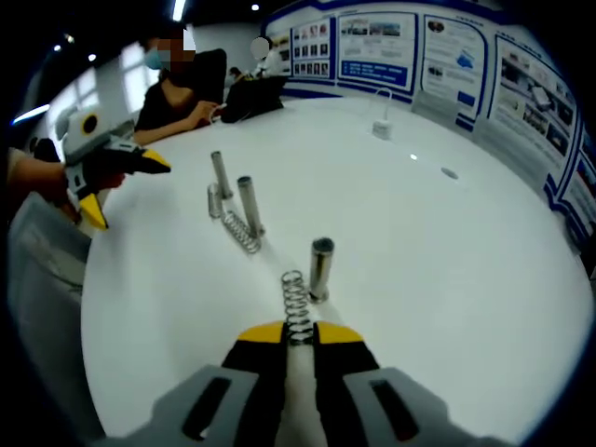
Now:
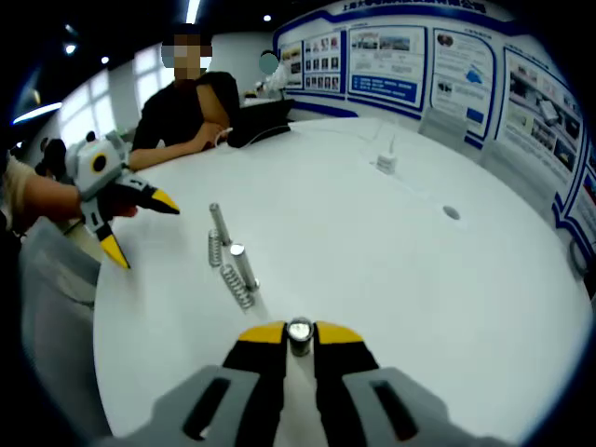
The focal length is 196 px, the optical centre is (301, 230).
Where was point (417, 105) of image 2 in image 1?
[408, 89]
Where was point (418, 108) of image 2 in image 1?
[409, 92]
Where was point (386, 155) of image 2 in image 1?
[382, 121]
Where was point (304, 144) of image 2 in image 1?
[299, 119]
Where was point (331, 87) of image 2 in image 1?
[320, 73]
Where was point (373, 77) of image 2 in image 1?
[363, 62]
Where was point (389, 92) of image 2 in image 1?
[379, 77]
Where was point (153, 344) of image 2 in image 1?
[144, 307]
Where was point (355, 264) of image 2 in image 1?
[364, 209]
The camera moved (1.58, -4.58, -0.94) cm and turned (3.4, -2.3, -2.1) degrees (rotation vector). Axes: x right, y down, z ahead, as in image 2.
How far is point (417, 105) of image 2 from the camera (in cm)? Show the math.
Same point in image 1: (408, 89)
Lens distortion: too large to triangulate
Estimated depth: about 148.9 cm
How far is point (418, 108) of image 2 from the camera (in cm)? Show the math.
Same point in image 1: (409, 92)
Lens distortion: too large to triangulate
Estimated depth: about 150.2 cm
